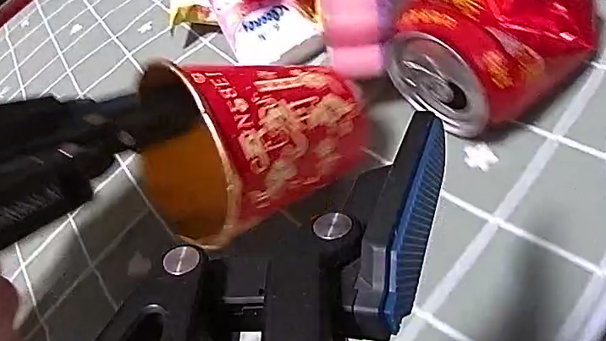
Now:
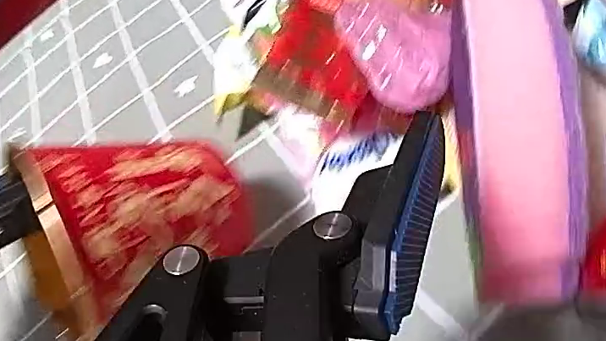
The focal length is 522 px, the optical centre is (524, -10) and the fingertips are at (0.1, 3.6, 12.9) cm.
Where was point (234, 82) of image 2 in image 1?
[183, 0]
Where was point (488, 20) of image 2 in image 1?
out of view
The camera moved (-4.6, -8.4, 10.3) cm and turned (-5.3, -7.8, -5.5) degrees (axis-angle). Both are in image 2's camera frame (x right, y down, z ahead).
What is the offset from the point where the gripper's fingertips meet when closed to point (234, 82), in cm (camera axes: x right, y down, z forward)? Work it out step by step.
Same point in image 1: (183, 0)
Lens distortion: too large to triangulate
Depth by eye ≈ 21.5 cm
Right of the camera ≈ -13.7 cm
Down from the camera ≈ 4.3 cm
From the fingertips = (right, down, depth) - fingertips = (-13.7, 4.3, 21.5) - (0.1, 3.6, 12.9) = (-13.8, 0.7, 8.6) cm
Would closing now pinch that exact spot? no
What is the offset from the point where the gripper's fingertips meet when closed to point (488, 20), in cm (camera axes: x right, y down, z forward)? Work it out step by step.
Same point in image 1: out of view, so can't triangulate
Depth by eye ≈ 14.7 cm
Right of the camera = (x - centre x) · depth / focal length = (488 - 524) · 14.7 / 522 = -1.0 cm
Down from the camera = (y - centre y) · depth / focal length = (20 - (-10)) · 14.7 / 522 = 0.8 cm
From the fingertips = (right, down, depth) - fingertips = (-1.0, 0.8, 14.7) - (0.1, 3.6, 12.9) = (-1.1, -2.8, 1.8) cm
Would closing now pinch that exact spot? no
